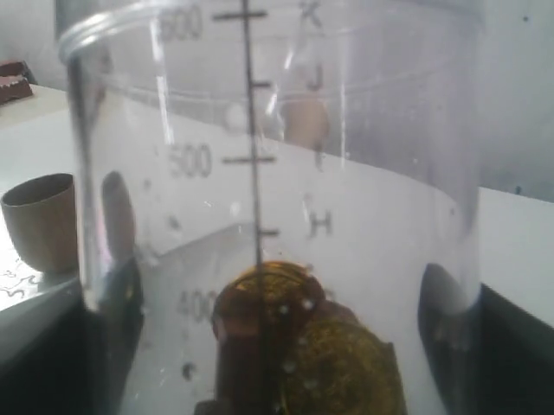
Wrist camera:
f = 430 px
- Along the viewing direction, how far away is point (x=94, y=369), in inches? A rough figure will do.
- about 4 inches
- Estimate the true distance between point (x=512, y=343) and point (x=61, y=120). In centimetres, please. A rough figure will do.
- about 106 centimetres
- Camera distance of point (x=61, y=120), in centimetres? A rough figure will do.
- about 98 centimetres
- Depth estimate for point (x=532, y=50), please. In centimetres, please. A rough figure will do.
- about 42 centimetres
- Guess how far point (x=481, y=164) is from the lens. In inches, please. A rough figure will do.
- about 20 inches
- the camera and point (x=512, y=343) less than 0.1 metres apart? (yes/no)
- yes
